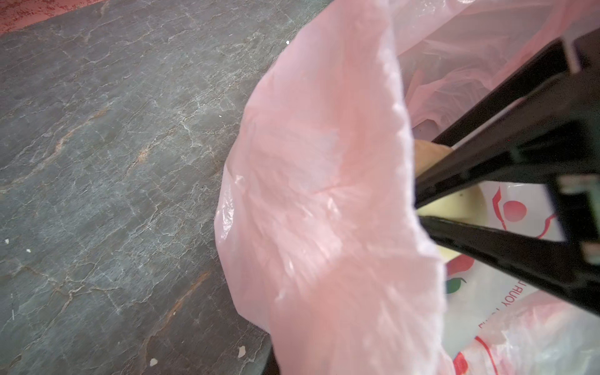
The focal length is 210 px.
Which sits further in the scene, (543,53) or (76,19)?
(76,19)

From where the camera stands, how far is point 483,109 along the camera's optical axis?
105 mm

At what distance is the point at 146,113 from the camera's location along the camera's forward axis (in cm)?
29.4

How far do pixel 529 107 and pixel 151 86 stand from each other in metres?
0.397

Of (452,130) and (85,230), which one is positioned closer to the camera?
(452,130)

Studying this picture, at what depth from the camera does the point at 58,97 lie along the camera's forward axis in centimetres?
30.3

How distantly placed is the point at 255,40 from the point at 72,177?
12.29 inches

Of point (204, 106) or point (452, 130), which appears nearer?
point (452, 130)

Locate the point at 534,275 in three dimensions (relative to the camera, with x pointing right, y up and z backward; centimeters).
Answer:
(7.6, -2.7, -6.7)

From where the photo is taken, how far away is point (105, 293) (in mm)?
212

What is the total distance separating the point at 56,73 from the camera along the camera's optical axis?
320 mm

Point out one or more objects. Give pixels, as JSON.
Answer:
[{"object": "pink film", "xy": [324, 194]}, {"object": "pear", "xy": [455, 205]}]

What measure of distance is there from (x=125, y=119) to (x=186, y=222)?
0.175m

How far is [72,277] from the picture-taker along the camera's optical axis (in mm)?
217

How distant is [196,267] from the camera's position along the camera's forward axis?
22.2 centimetres

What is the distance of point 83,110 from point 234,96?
0.210m

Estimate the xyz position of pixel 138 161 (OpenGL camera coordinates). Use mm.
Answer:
(-201, 28, -266)

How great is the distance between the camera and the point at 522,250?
0.072 m
